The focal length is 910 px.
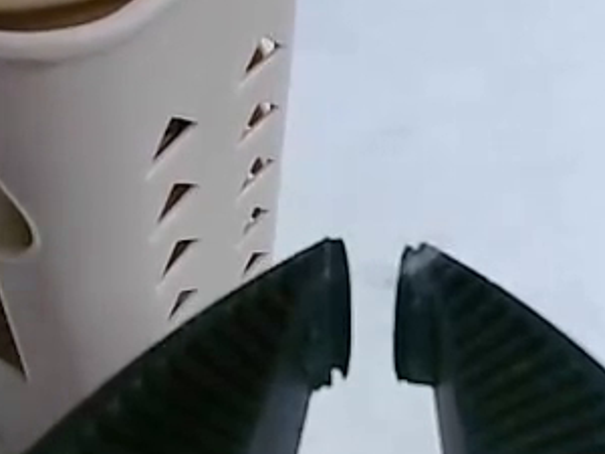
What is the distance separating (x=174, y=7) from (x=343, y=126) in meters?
0.203

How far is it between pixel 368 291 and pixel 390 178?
0.049 metres

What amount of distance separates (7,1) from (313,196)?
7.75 inches

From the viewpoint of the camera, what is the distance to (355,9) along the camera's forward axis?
379 mm

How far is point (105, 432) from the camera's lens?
9.9 cm

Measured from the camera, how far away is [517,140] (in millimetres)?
336

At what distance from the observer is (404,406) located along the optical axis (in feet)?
0.885

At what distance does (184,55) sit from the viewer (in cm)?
14.9

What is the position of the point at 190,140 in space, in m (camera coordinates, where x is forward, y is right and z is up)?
(0.167, -0.020, 0.016)

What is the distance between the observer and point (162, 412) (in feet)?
0.334

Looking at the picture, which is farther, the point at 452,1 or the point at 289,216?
the point at 452,1

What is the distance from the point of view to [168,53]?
145 mm

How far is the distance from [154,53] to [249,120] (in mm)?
47

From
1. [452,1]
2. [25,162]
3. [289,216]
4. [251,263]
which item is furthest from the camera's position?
[452,1]

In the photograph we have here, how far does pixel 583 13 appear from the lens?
384 mm

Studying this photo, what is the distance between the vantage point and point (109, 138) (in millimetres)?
147

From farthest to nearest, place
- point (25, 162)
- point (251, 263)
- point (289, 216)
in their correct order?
point (289, 216)
point (251, 263)
point (25, 162)

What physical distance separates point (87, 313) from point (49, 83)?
60mm

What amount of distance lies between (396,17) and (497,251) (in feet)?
0.404

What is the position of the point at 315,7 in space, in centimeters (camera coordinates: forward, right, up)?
(37.9, 0.5, 9.2)

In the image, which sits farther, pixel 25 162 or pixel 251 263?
pixel 251 263

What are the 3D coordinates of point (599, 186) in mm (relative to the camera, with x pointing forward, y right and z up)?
(323, 107, 14)
